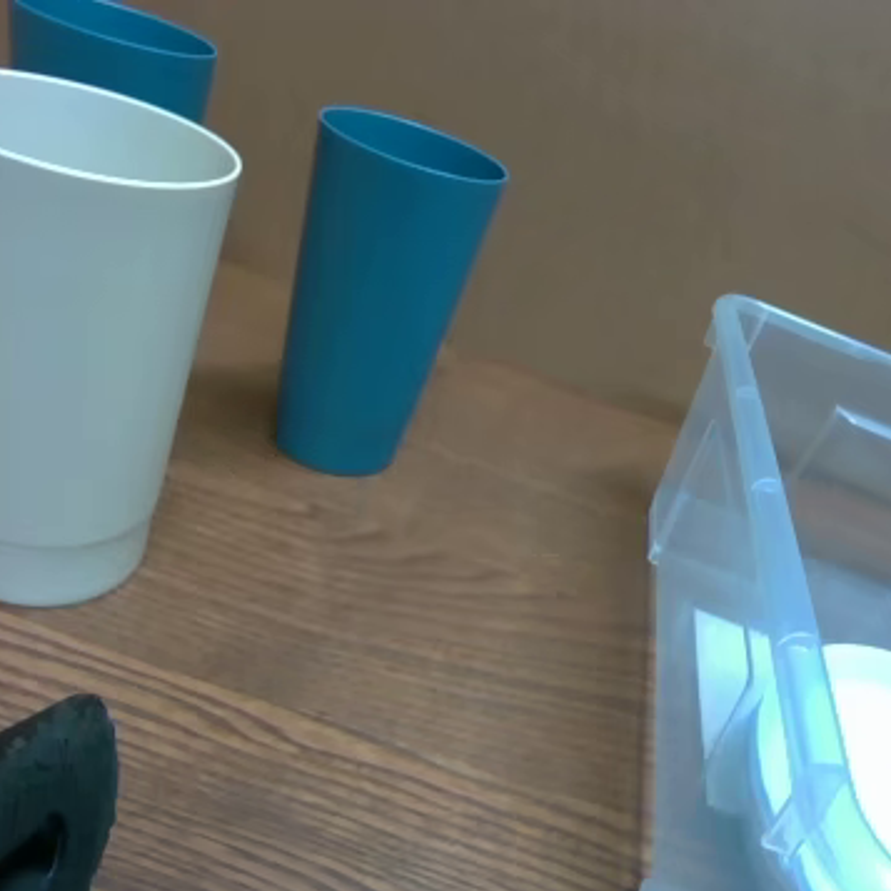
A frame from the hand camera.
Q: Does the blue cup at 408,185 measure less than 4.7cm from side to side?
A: No.
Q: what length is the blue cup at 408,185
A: 17.8cm.
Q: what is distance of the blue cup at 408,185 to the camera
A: 33.7cm.
